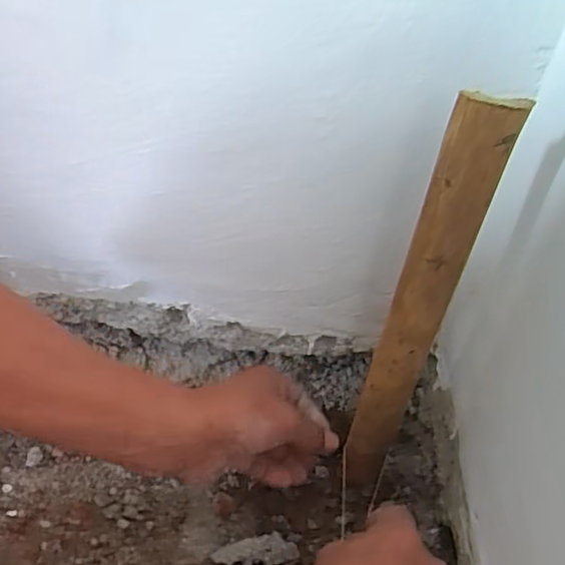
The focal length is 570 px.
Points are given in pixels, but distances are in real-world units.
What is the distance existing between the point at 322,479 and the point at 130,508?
163 mm

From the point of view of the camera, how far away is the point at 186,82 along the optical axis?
349 millimetres

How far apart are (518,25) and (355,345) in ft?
0.894

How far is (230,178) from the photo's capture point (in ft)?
1.299

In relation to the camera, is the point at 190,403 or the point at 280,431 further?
the point at 280,431

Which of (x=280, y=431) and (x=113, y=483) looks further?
(x=113, y=483)

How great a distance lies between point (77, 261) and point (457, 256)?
0.284m

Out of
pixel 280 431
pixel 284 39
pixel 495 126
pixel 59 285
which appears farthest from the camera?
pixel 59 285

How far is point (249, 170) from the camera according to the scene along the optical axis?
391mm

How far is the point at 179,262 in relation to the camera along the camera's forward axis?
44.4 centimetres

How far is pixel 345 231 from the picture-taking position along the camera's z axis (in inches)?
16.61

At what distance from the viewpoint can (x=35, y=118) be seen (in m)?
0.370

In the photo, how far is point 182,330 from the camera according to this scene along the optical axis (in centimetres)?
49.1

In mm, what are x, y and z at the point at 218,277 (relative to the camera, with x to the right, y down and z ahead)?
(-50, -4, 453)

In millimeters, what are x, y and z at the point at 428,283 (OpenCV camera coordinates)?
(87, 0, 341)

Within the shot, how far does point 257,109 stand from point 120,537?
34.8 cm

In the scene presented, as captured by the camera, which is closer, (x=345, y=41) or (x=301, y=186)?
(x=345, y=41)

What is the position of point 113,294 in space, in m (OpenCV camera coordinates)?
(-0.137, 0.009, 0.466)

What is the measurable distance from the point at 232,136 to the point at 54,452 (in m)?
0.322

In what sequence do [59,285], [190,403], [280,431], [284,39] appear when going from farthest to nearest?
[59,285] > [280,431] > [190,403] > [284,39]

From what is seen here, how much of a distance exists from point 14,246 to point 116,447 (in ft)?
0.612

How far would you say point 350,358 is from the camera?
21.52 inches

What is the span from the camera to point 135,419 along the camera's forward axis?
13.55 inches
